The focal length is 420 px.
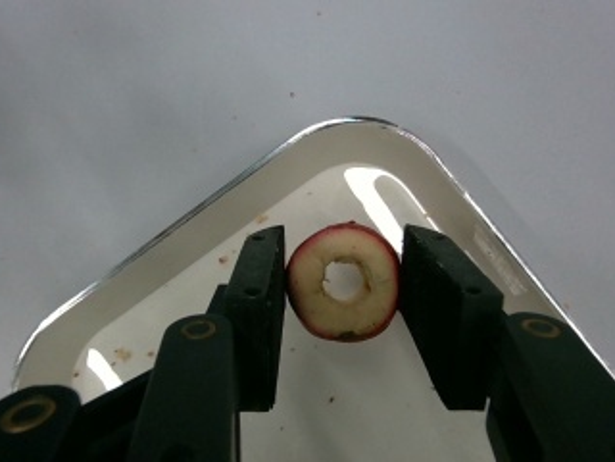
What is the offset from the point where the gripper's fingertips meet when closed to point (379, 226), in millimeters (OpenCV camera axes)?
(14, -8, 21)

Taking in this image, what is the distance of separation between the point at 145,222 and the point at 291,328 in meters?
0.064

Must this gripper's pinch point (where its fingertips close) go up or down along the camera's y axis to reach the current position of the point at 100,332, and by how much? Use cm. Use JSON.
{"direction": "down", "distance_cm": 2.8}

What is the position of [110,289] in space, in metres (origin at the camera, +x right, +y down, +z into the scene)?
(-0.061, 0.018, 0.129)

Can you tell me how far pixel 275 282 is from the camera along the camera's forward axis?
0.272 feet

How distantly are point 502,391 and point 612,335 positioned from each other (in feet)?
0.275

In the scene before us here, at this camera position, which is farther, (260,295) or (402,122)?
(402,122)

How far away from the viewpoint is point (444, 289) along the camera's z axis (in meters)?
0.074

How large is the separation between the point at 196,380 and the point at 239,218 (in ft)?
0.275

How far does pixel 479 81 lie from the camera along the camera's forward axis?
13.9cm

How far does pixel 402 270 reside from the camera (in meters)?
0.097

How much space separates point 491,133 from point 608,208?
0.138 feet

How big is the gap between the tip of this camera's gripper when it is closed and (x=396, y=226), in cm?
2.9

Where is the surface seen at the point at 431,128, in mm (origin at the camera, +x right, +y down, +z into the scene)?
(41, -34, 139)

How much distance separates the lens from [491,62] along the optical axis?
0.457 ft

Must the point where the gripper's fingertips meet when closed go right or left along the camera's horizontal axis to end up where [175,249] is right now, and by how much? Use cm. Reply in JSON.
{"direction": "left", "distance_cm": 5.0}

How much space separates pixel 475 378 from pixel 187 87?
0.135 metres

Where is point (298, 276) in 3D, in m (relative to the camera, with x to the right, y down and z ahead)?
(-0.002, 0.009, 0.087)

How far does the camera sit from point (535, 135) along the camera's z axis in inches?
5.26

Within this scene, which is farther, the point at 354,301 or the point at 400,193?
the point at 400,193

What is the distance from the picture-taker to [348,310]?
8.5cm

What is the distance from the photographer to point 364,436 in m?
0.125

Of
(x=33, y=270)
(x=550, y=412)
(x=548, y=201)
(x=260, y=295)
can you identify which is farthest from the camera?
(x=33, y=270)

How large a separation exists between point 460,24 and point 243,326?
130 millimetres

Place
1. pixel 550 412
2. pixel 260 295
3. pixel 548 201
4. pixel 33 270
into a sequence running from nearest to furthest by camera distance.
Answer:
pixel 550 412 < pixel 260 295 < pixel 548 201 < pixel 33 270

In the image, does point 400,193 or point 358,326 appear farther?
point 400,193

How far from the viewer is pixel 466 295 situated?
67 mm
